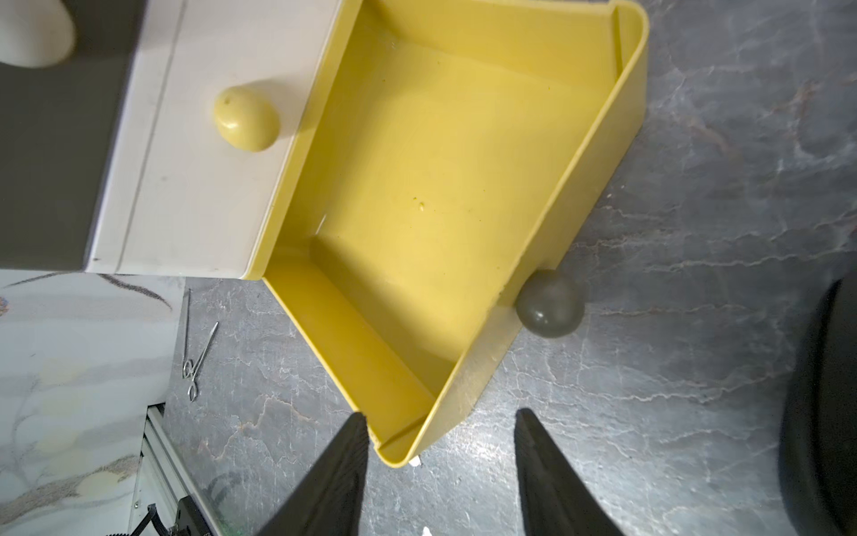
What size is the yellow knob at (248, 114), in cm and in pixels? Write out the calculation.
Actual span ≈ 2.5 cm
Endpoints: (233, 145), (259, 93)
Span in the image = √((259 − 233)² + (145 − 93)²) = 58 px
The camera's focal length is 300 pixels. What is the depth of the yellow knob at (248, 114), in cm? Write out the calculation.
Depth = focal length × actual span / span in the image = 300 × 2.5 / 58 = 12.9 cm
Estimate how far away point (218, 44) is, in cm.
13.3
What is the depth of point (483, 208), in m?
0.171
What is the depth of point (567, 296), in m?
0.119
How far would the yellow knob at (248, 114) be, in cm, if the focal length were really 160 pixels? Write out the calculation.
Depth = focal length × actual span / span in the image = 160 × 2.5 / 58 = 6.9 cm
